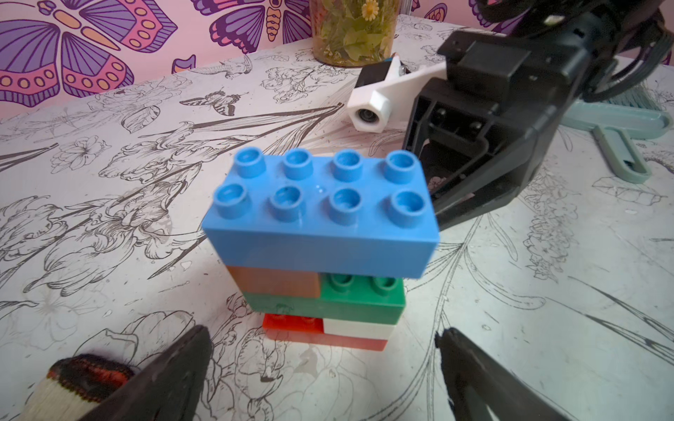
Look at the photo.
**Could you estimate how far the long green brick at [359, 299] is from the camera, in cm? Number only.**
8.9

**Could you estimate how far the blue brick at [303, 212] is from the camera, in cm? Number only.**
6.5

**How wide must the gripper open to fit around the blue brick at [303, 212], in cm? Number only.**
3.5

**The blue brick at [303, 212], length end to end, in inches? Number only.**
2.5

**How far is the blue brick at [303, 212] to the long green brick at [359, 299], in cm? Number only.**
4.4

